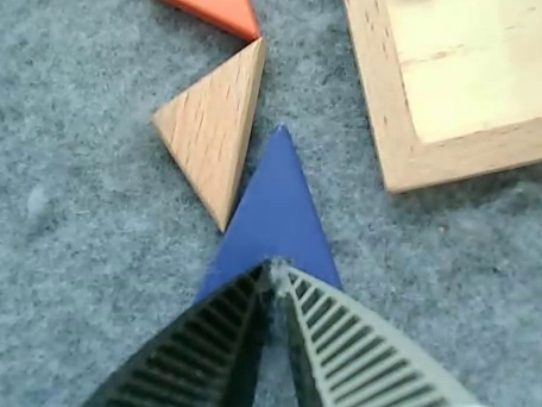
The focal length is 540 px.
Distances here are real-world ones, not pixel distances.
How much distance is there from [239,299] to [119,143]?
0.059m

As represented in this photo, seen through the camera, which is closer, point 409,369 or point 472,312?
point 409,369

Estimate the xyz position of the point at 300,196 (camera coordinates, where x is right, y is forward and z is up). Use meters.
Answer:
(0.007, 0.127, 0.002)

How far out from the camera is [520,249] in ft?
0.412

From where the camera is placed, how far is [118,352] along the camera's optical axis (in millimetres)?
144

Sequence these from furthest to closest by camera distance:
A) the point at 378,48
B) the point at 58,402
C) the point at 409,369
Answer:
1. the point at 58,402
2. the point at 378,48
3. the point at 409,369

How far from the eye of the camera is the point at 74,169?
5.84 inches

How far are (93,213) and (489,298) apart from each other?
10.3 cm

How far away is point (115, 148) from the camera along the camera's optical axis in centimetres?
14.7

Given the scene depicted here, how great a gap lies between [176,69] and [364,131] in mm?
53

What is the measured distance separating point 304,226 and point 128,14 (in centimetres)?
7.6

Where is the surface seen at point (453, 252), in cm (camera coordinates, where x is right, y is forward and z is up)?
(4.4, 12.8, -1.2)

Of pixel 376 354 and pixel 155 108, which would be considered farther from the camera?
pixel 155 108

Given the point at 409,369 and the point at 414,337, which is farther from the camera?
the point at 414,337

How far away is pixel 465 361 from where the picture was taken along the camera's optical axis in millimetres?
127

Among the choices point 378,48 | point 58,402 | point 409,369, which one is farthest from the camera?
point 58,402

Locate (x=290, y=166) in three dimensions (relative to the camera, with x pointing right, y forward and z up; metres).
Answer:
(0.005, 0.129, 0.009)

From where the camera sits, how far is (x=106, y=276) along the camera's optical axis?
0.145 metres

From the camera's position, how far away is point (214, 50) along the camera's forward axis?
0.143 metres

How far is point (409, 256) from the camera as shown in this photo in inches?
5.14

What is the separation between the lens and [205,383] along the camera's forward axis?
0.297 ft
